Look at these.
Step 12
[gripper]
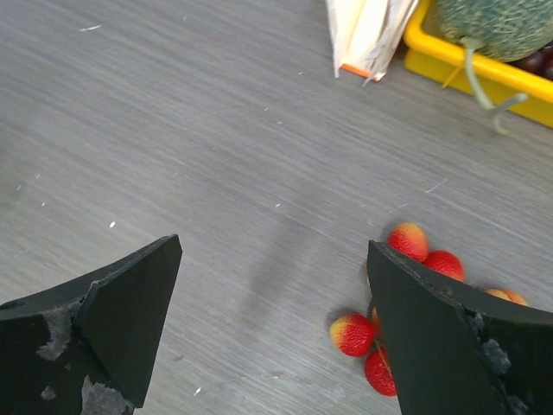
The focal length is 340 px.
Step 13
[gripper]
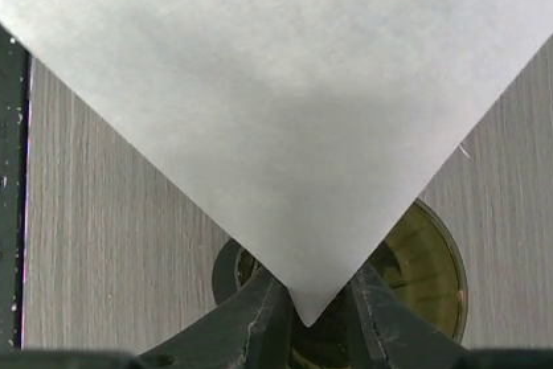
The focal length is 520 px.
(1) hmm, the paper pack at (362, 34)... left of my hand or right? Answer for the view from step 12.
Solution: It's right for the paper pack at (362, 34).
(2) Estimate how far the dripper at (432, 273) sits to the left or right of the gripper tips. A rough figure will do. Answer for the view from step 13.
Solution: Roughly 5 cm right.
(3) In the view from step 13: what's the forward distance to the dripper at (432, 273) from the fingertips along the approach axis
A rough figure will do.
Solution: That'd be 6 cm.
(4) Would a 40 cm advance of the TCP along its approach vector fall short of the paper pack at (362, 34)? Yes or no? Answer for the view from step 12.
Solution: no
